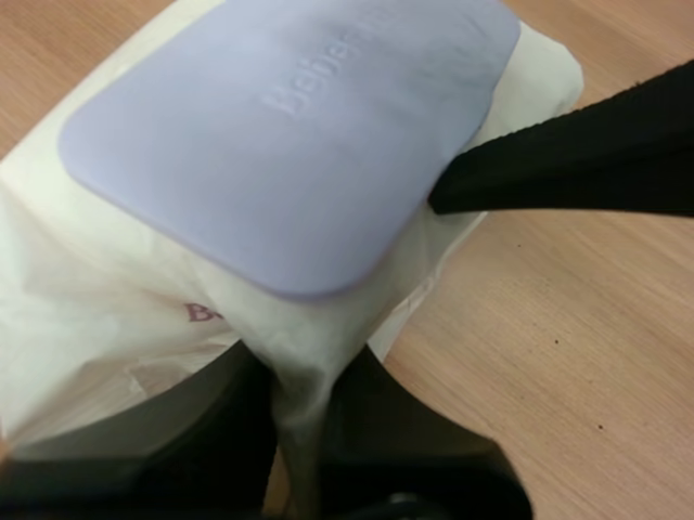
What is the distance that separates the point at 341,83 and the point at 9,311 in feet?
0.33

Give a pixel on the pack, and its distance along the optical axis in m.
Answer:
(99,314), 0.108 m

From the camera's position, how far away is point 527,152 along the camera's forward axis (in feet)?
0.26

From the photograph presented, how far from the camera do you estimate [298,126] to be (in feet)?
0.28

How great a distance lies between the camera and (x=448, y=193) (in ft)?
0.29

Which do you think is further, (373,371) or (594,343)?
(594,343)

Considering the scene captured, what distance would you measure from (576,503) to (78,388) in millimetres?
162

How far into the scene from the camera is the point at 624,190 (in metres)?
0.07

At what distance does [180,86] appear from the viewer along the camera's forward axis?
8.8 centimetres

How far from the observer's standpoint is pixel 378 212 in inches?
3.05

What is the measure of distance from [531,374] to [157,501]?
0.467 ft

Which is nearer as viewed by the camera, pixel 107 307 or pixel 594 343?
pixel 107 307

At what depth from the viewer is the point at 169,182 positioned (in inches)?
3.01

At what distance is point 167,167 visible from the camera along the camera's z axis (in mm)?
78

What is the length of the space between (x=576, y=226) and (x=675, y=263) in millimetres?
51

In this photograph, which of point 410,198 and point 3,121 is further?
point 3,121

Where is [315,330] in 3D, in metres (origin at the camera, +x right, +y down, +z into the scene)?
(-0.008, 0.015, 0.088)

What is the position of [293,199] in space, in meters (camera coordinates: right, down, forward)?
(-0.011, -0.010, 0.076)
